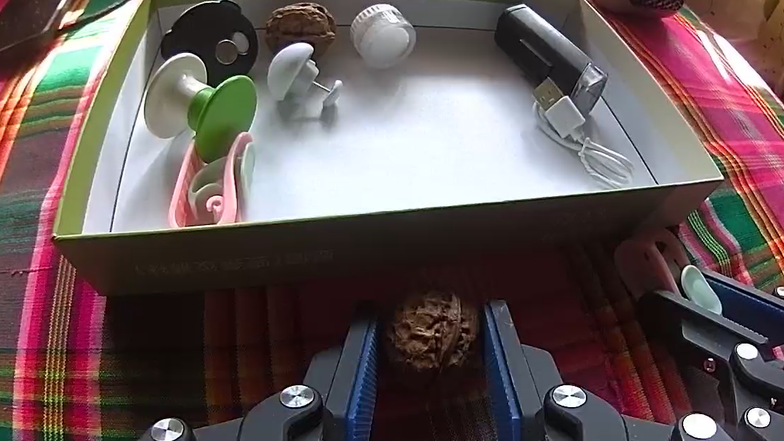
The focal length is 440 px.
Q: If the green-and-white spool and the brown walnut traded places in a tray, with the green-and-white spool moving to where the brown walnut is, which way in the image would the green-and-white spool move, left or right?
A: Right.
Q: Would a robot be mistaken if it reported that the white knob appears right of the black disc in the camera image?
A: No.
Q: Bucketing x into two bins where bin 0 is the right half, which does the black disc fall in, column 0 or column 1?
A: Column 1.
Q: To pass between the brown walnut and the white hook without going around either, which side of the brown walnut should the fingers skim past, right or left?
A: Left.
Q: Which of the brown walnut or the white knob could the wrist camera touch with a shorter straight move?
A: The brown walnut.
